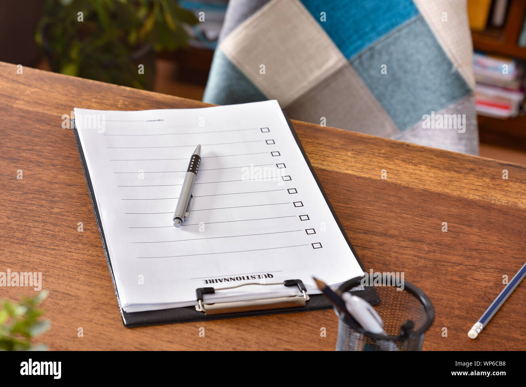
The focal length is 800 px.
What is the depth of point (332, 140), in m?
0.90
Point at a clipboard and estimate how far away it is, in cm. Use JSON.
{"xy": [224, 310], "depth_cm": 67.2}
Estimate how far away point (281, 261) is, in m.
0.71
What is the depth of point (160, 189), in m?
0.78
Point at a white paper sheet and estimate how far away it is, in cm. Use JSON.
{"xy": [224, 212], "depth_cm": 76.1}
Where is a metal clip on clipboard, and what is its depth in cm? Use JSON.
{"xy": [251, 303], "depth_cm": 67.4}
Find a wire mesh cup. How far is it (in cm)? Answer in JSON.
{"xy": [392, 313], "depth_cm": 63.9}
